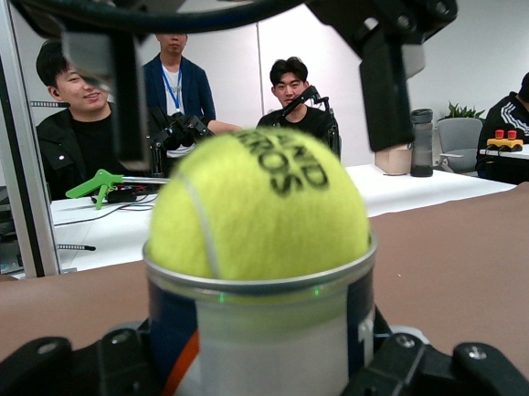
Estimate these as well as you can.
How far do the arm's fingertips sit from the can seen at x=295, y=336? 8.0 cm.
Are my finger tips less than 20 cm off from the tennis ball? Yes.
